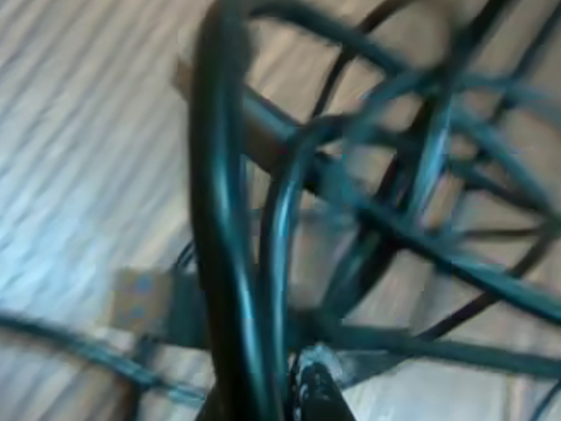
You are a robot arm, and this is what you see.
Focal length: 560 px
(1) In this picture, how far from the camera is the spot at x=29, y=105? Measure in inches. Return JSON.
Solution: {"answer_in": 7.8}
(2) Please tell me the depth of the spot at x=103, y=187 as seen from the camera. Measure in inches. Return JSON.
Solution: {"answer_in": 7.9}
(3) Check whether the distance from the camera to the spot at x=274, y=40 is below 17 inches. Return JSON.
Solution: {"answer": true}
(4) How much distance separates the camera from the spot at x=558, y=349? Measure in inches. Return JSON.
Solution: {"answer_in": 10.5}
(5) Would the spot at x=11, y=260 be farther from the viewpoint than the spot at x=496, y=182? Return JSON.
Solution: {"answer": false}
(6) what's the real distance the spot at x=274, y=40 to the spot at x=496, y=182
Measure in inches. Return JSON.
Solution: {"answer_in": 5.2}
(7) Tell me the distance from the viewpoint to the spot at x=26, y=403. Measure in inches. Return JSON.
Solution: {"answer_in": 6.8}
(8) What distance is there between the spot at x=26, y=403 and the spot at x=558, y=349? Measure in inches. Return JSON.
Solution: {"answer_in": 9.1}
